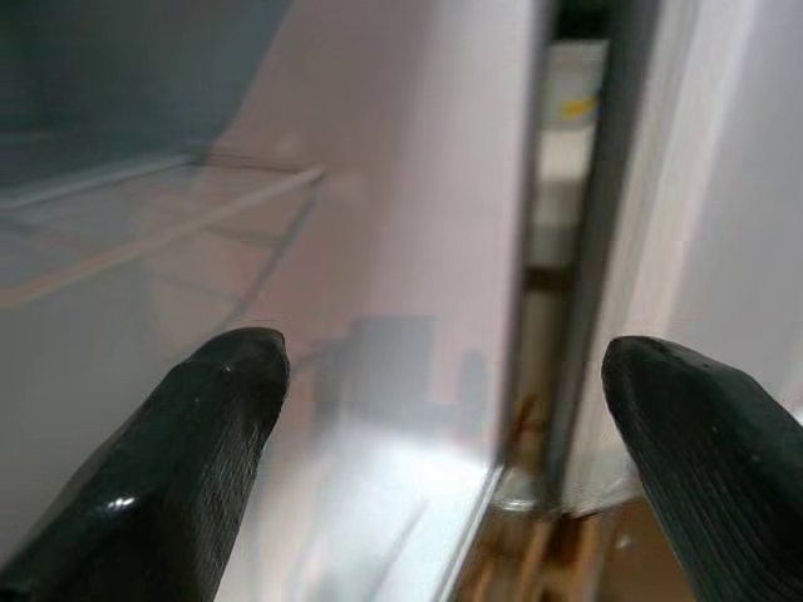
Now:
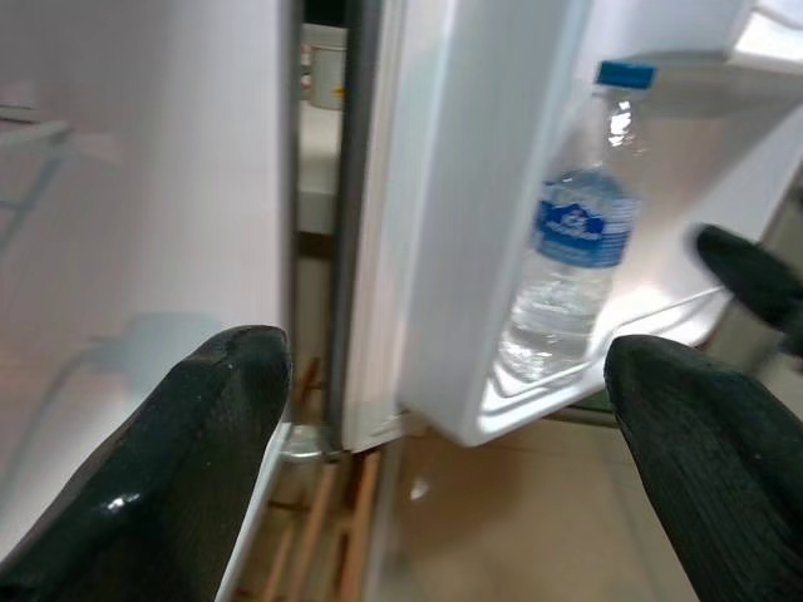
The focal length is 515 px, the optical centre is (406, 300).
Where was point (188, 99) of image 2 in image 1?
[429, 137]
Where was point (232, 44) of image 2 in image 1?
[475, 77]
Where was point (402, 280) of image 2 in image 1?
[649, 323]
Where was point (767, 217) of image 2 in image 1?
out of view
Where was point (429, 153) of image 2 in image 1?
[696, 176]
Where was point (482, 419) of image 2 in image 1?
hidden
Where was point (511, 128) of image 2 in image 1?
out of view
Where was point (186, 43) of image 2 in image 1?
[430, 82]
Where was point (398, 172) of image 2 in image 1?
[653, 200]
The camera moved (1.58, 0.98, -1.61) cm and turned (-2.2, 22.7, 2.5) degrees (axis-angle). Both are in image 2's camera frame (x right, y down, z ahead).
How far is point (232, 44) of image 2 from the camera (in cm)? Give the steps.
Same point in image 1: (475, 77)
Lens distortion: small
Without the rotation = (475, 77) rotated by (2.2, -22.7, -2.5) degrees = (256, 47)
Shift in x = 256 − 232 = 24 px
Pixels from centre = 256 − 406 = -150 px
Depth = (focal length × move right − pixels from centre × move ahead) / shift = (515 × 1.58 − (-150) × (-1.61)) / 24 = (813.7 − 241.5) / 24 = 572.2 / 24 = 23.8 cm
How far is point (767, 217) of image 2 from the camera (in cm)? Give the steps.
Same point in image 1: out of view, so can't triangulate
Estimated depth ≈ 42.2 cm
